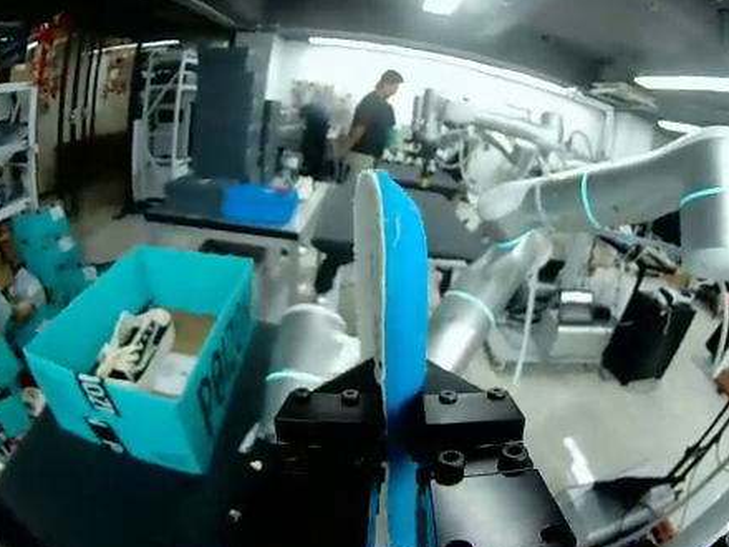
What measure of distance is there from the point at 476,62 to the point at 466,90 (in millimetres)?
445

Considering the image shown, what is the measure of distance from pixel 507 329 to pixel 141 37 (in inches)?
200.06

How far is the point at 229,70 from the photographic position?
1.467 m

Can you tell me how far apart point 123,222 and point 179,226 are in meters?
2.321

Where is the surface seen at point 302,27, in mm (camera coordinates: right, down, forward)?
(-936, -3299, 3866)

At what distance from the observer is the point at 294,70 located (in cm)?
426.0

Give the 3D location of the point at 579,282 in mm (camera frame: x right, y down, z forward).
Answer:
(1336, 88, 1908)

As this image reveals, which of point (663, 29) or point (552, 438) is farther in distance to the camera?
point (663, 29)

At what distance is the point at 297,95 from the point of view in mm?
4256

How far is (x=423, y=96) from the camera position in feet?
4.200

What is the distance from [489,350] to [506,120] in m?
1.309

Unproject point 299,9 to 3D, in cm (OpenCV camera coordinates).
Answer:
(-100.5, -356.9, 375.1)

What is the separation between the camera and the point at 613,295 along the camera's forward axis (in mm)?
2003

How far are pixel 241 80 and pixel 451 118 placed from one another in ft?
3.495

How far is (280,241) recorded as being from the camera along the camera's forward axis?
54.63 inches

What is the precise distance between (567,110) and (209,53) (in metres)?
4.962

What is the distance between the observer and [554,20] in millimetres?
2802

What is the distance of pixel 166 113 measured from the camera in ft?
10.624

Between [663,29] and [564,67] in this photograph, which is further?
[564,67]

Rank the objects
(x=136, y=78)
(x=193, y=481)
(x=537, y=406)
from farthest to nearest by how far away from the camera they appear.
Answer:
1. (x=136, y=78)
2. (x=537, y=406)
3. (x=193, y=481)

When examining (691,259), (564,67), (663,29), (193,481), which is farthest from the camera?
(564,67)

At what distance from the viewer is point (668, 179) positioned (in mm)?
296
